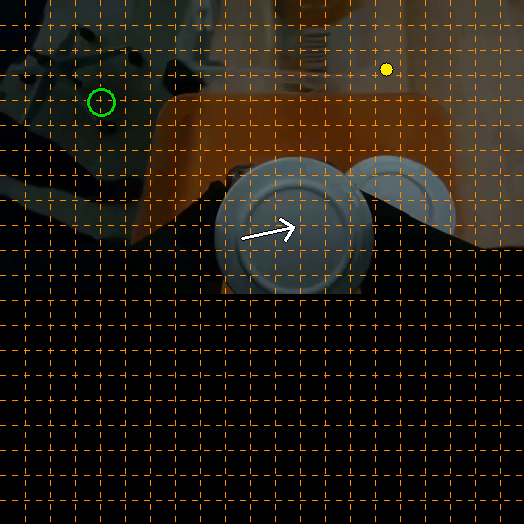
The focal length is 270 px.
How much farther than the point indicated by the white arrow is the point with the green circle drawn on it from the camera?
120.5 cm
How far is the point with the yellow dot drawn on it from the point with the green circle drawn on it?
138.3 cm
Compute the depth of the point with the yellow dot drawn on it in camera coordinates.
23.7 cm
